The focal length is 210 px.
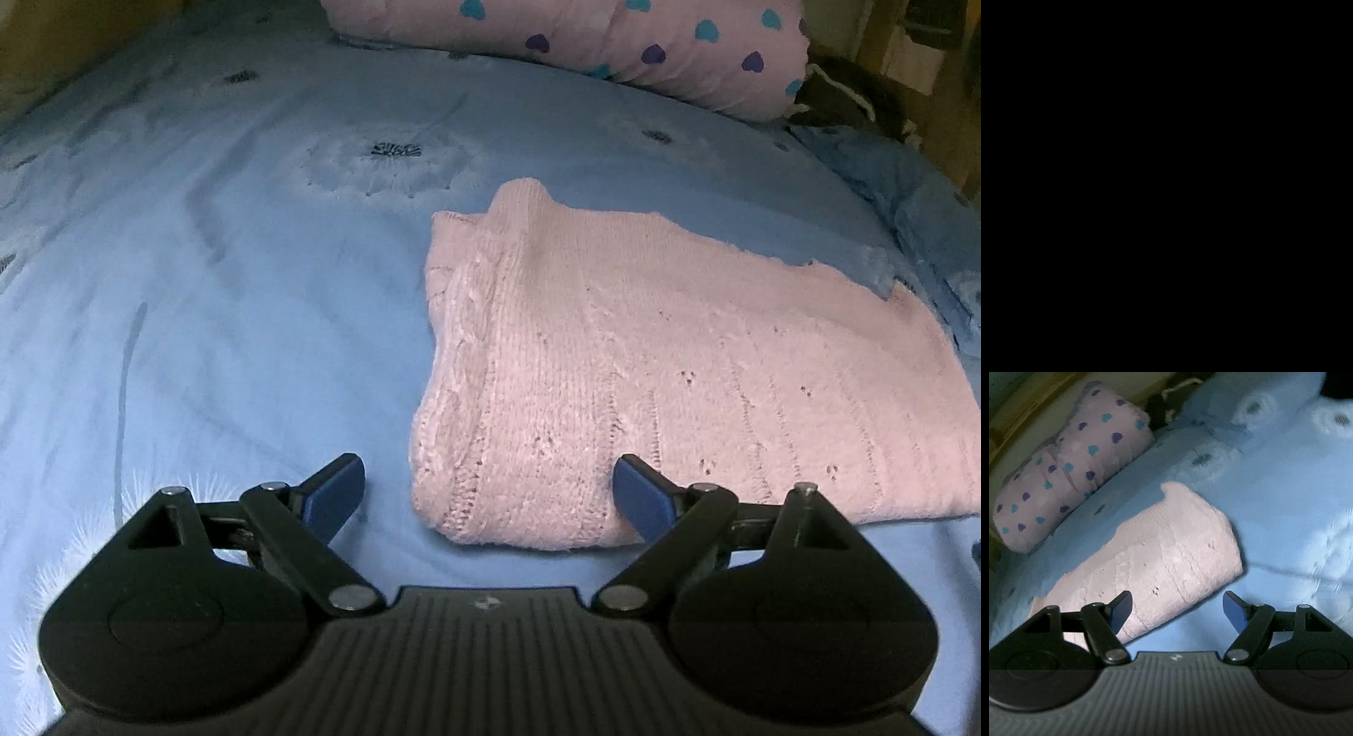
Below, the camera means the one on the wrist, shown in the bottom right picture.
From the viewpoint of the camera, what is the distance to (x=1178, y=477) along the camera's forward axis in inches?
16.19

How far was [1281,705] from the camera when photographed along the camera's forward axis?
0.034 metres

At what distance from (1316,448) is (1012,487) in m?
1.080

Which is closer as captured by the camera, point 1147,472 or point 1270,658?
point 1270,658

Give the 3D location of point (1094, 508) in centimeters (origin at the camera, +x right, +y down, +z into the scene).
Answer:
(-27.5, -16.0, 69.3)

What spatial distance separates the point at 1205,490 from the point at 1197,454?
17.4cm

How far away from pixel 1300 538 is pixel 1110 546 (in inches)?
12.08

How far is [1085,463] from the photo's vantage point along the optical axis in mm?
702

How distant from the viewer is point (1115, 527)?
42.6 cm

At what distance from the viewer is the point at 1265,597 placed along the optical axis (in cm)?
15.6

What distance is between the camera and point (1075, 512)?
2.656 ft

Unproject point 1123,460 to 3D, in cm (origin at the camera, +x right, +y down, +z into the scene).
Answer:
(-19.4, -37.6, 76.3)

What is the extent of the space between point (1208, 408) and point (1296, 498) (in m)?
0.531

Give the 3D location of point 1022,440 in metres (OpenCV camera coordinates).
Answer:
(-1.004, -0.740, 0.964)

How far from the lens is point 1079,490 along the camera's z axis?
766mm

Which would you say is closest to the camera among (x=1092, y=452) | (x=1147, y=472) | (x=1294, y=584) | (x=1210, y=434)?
(x=1294, y=584)

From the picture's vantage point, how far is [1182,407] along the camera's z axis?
0.758 meters

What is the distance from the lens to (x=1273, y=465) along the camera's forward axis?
0.835 feet

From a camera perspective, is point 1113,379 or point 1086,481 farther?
point 1113,379

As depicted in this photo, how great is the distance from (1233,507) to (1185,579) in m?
0.119

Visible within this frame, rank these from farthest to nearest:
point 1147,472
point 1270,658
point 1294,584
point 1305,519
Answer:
point 1147,472, point 1305,519, point 1294,584, point 1270,658

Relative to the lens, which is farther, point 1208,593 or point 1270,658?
point 1208,593

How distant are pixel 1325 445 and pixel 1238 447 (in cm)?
17.1
